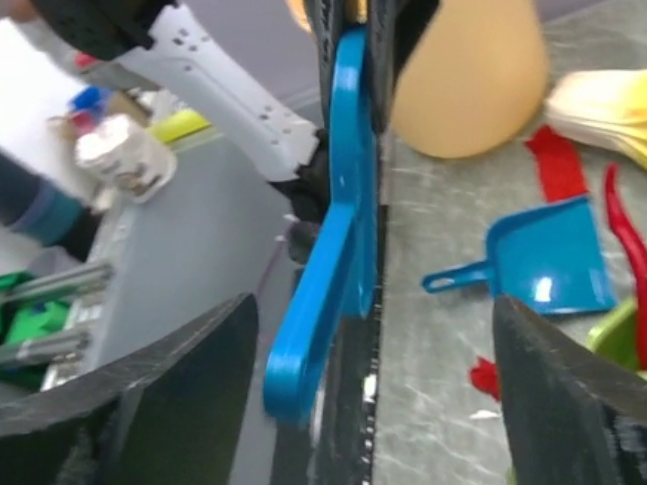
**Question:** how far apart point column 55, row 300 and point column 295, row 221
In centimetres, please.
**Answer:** Best guess: 51.1cm.

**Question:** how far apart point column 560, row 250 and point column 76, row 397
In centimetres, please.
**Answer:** Best guess: 54.7cm.

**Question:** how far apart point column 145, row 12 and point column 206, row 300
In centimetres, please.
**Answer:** Best guess: 42.0cm.

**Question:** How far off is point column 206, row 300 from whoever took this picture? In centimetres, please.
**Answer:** I'd say 82.8cm.

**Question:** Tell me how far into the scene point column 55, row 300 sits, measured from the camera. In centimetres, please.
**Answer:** About 105.8cm.

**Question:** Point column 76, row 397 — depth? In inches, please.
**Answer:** Looks like 3.4in.

